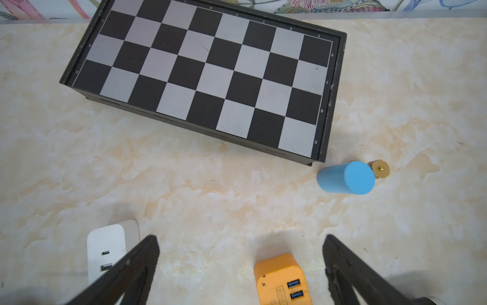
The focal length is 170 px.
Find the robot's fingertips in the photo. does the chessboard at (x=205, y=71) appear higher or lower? higher
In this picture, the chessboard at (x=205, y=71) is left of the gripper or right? left
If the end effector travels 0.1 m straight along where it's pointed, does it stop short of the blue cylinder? no
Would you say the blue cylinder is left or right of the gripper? right
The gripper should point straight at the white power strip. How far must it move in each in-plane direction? left: 0.141 m, down: 0.079 m
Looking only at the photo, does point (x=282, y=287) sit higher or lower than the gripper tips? lower
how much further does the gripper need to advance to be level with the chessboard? 0.158 m
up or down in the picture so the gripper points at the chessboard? up
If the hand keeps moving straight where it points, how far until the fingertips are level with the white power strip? 0.053 m
